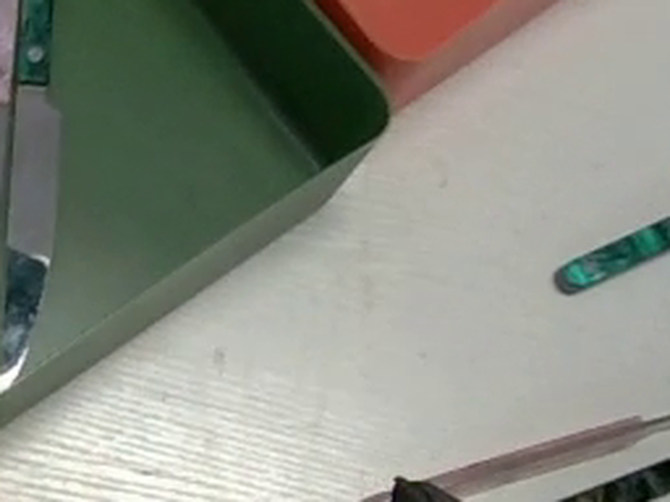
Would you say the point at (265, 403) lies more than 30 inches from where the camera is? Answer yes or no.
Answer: no
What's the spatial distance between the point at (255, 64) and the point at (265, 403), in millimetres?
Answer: 133 millimetres
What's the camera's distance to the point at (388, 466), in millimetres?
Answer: 383 millimetres
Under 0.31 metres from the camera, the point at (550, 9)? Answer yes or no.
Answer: no
